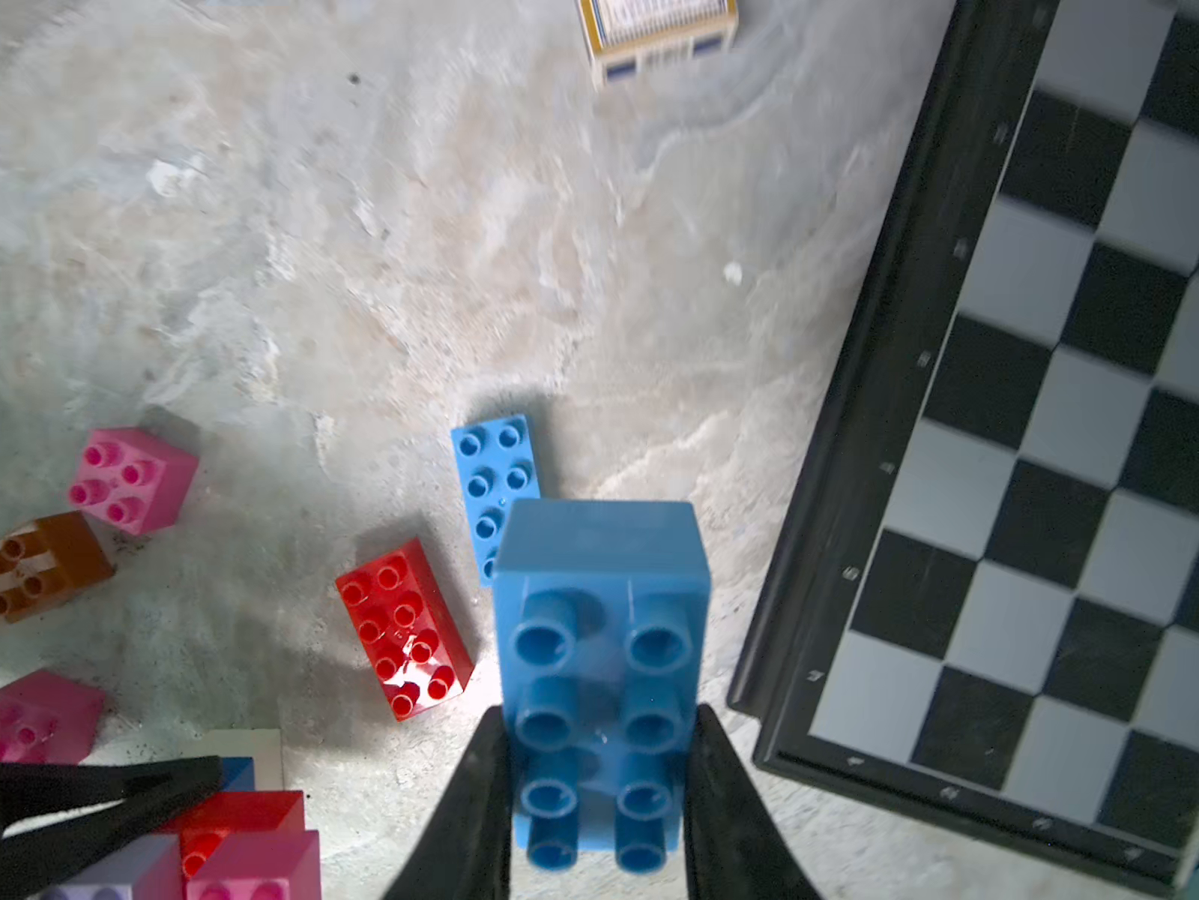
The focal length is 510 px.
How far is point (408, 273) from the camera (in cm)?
21.3
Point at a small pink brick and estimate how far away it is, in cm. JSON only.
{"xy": [135, 473], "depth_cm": 20.3}
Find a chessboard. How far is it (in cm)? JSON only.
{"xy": [1034, 564], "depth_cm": 19.0}
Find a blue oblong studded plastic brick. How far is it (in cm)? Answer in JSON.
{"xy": [604, 583], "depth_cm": 7.5}
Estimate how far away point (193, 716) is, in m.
0.230
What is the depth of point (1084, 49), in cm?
17.4
